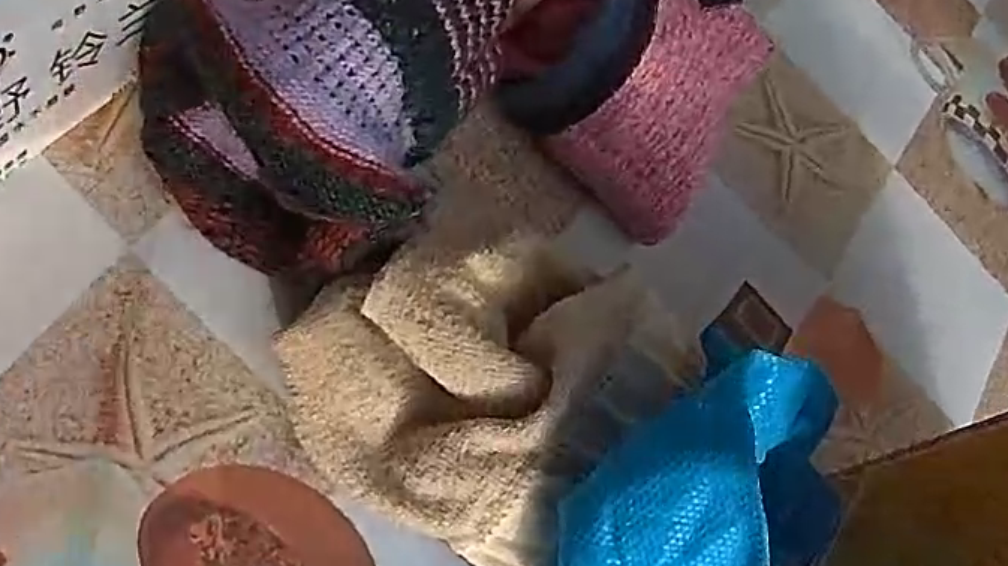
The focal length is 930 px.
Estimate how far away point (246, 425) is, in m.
0.173
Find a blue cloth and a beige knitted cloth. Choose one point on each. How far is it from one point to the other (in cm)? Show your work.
Blue cloth: at (710, 509), depth ≈ 14.5 cm
Beige knitted cloth: at (462, 381), depth ≈ 16.6 cm
Gap across the image ≈ 4.7 cm
Depth gap = 16.6 - 14.5 = 2.1 cm
Distance = √(gap across the image² + depth gap²) = √(4.7² + 2.1²) = 5.1 cm
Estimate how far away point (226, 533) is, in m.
0.165
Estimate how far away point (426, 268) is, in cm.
16.8
